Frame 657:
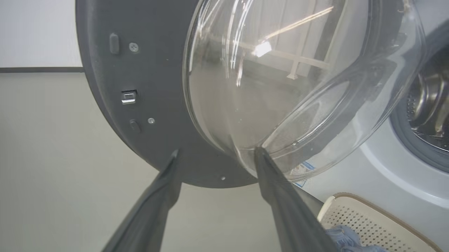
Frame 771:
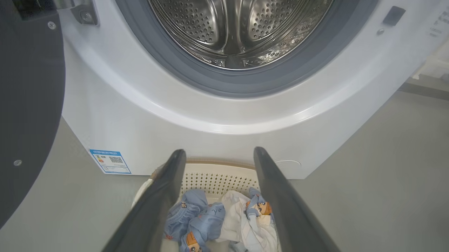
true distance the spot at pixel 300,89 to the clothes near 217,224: 312 mm
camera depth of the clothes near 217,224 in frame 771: 357 mm
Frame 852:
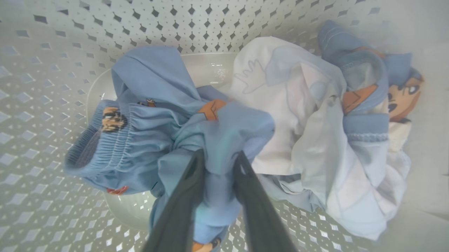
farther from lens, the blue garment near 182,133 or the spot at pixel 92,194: The spot at pixel 92,194
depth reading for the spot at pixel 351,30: 118 mm
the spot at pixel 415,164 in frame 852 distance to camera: 117 mm
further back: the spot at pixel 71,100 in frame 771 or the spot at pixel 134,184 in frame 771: The spot at pixel 134,184 in frame 771
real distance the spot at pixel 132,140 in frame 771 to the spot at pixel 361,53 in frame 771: 435 mm
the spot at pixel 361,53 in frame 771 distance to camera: 267 mm
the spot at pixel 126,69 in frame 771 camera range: 259 mm
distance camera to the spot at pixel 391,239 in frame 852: 128 mm
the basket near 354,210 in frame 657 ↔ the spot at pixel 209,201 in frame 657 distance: 425 mm
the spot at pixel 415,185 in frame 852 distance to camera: 116 mm
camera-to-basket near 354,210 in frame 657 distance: 487 mm
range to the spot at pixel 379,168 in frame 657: 427 mm
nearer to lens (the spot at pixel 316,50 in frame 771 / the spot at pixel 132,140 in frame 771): The spot at pixel 316,50 in frame 771
